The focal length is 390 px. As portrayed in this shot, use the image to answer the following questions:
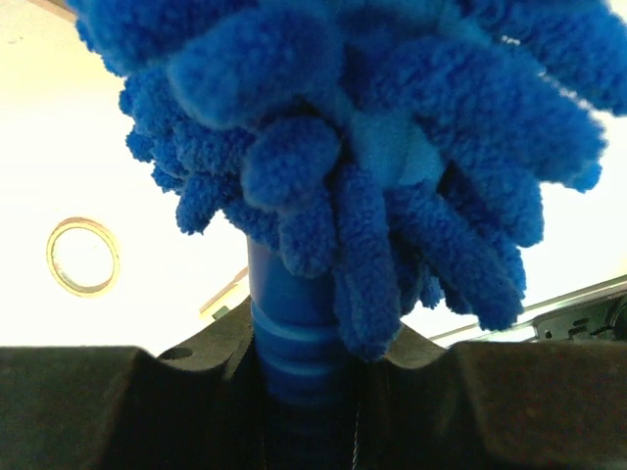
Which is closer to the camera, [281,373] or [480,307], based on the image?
[480,307]

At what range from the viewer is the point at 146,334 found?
0.469 m

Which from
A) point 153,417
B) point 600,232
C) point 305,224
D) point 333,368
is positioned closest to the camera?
point 153,417

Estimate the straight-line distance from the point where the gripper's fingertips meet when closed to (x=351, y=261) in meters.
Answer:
0.089

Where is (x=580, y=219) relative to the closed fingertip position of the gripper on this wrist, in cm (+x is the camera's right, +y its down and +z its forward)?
(27.8, -3.3, 24.5)

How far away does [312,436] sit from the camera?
0.295ft

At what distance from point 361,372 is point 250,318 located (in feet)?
0.099

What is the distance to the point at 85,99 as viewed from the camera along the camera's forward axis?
0.416 m

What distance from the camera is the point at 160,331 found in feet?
1.530

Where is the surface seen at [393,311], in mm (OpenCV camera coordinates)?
(13, 12, 62)

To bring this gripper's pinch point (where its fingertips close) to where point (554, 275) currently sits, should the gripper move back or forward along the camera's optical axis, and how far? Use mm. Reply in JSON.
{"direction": "forward", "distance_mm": 260}

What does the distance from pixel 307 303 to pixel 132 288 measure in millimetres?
442

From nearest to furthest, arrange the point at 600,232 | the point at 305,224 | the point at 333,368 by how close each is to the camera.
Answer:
the point at 305,224
the point at 333,368
the point at 600,232

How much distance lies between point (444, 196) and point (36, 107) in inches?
19.88

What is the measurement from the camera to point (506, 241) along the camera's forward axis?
6.4cm

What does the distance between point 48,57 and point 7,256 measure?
241 millimetres

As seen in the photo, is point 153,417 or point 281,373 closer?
point 153,417

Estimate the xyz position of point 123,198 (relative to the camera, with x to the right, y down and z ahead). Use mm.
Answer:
(-216, -41, 435)

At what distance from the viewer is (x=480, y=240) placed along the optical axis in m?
0.064

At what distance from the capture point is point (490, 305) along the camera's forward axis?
61mm

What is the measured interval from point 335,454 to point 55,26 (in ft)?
1.633

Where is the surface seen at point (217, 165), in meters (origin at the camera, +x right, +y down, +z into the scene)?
(-0.015, -0.011, 0.061)

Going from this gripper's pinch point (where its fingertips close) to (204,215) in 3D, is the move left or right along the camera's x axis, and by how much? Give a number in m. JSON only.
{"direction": "left", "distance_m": 0.018}

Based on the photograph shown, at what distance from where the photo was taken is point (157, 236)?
17.37 inches

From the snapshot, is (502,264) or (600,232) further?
(600,232)

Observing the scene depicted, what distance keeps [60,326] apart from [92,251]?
114 millimetres

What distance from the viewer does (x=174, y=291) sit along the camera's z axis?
0.454 metres
